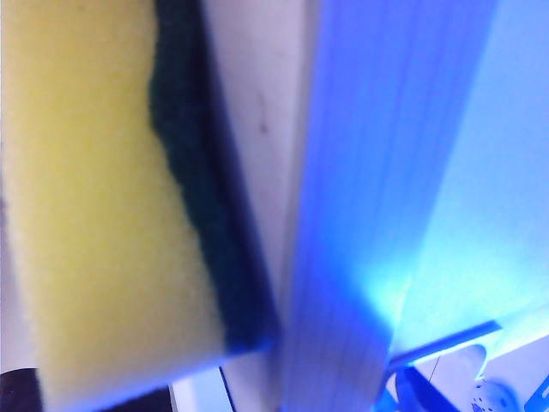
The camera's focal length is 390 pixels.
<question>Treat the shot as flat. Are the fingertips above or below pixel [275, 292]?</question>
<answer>Below.</answer>
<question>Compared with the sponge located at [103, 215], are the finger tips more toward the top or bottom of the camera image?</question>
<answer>Bottom.</answer>
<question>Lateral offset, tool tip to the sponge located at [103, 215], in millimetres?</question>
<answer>Left by 21 mm.</answer>
